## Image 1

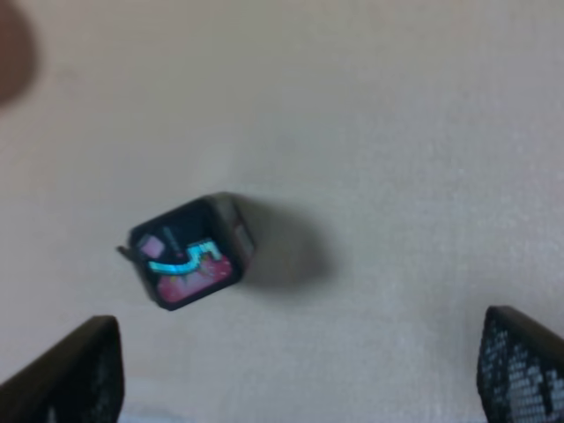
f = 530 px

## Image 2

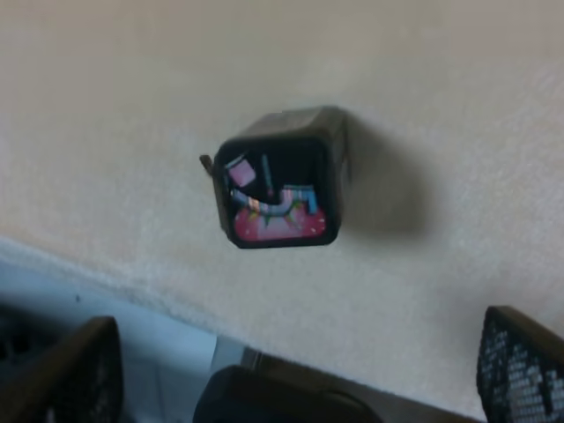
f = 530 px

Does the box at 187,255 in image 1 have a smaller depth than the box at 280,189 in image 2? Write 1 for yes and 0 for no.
0
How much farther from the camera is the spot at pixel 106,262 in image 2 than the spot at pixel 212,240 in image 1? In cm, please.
7.7
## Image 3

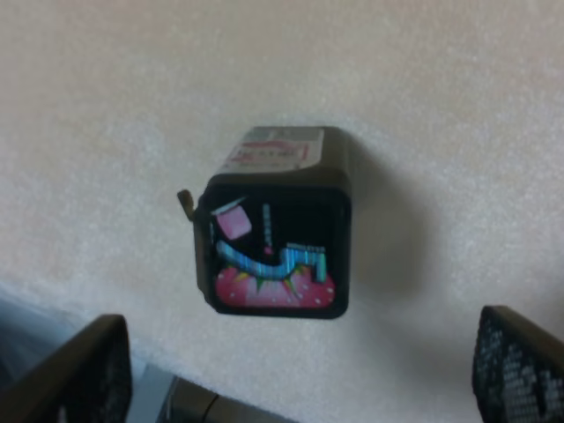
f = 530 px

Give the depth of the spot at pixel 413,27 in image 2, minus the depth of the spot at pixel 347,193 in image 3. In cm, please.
9.6
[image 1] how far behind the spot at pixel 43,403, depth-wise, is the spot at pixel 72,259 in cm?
22.9
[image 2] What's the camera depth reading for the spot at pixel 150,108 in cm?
27.1
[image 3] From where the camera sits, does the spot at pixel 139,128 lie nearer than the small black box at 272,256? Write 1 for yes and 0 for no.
0
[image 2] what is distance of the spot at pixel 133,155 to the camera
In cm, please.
28.1
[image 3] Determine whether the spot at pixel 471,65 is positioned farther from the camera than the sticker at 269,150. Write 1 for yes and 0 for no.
1
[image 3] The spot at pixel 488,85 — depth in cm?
20.4
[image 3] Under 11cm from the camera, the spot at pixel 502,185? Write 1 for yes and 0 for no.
0
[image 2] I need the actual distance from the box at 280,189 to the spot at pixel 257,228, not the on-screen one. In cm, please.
1.8
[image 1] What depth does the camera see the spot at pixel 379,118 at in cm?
30.2
